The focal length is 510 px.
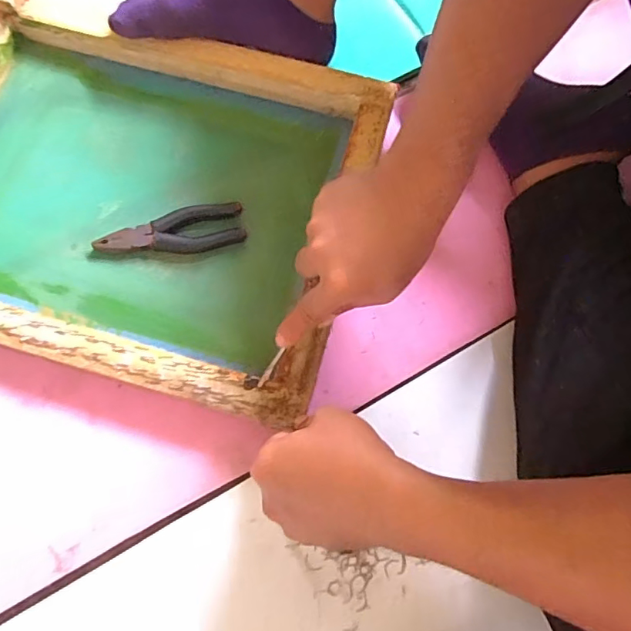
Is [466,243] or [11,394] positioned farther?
[466,243]

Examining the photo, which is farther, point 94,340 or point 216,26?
point 216,26

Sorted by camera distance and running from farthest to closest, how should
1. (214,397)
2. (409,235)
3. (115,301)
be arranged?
(115,301), (214,397), (409,235)

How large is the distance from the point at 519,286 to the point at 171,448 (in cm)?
34.9

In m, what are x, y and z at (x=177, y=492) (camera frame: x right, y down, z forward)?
(-0.116, 0.148, 0.436)

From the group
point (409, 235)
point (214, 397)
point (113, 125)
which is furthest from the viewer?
point (113, 125)

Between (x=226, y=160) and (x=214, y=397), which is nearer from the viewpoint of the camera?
(x=214, y=397)

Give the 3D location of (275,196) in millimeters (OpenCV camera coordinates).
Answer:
(-42, -122, 518)

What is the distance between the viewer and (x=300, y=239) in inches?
19.95

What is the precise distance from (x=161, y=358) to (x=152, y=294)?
0.079 metres

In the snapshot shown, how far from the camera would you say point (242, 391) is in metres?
0.434

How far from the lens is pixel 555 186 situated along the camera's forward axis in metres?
0.484

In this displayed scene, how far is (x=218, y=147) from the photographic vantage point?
0.541 metres

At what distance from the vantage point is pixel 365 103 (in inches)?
20.49

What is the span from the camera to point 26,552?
1.355ft

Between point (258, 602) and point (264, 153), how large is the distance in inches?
16.53

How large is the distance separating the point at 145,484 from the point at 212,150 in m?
0.339

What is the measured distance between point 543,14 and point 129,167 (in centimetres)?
40.0

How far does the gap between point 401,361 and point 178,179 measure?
29.4 centimetres

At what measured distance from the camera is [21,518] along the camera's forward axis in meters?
0.423

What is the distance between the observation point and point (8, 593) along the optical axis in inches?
15.90

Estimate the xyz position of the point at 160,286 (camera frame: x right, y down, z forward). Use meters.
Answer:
(-0.151, -0.029, 0.488)

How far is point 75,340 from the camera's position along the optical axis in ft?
1.434
